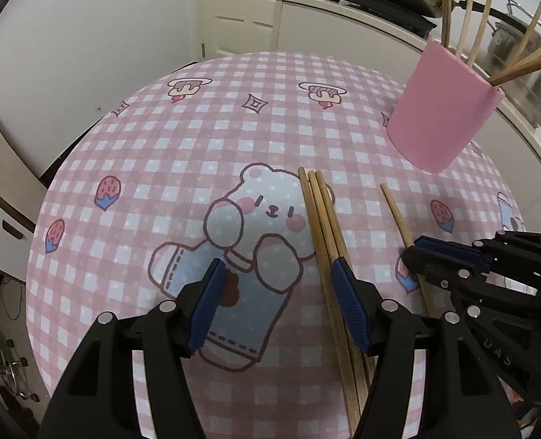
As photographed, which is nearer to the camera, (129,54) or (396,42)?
(396,42)

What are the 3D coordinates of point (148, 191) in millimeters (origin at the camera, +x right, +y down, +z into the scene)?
(-88, -19, 145)

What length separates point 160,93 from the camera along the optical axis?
200 millimetres

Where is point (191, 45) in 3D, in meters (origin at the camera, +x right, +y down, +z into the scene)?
(-0.574, -1.204, 1.169)

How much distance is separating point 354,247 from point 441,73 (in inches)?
5.75

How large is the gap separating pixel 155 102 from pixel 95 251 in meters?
0.160

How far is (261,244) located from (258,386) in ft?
0.276

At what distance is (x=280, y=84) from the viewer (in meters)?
0.213

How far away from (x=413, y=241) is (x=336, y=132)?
0.113m

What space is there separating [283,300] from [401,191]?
125 mm

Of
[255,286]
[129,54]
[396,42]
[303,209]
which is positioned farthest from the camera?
[129,54]

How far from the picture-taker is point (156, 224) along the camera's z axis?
0.442 ft

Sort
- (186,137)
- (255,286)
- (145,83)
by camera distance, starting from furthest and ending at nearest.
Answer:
(145,83) → (186,137) → (255,286)

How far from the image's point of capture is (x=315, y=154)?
169 millimetres

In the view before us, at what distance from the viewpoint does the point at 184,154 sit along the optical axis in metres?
0.162

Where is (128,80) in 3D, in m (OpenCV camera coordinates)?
(-0.905, -0.845, 1.009)

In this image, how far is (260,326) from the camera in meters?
0.113

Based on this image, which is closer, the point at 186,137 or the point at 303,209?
the point at 303,209

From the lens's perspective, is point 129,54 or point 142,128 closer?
point 142,128

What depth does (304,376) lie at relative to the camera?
10.1 cm

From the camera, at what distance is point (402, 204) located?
15.4cm

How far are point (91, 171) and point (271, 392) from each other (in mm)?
213

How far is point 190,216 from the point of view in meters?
0.139
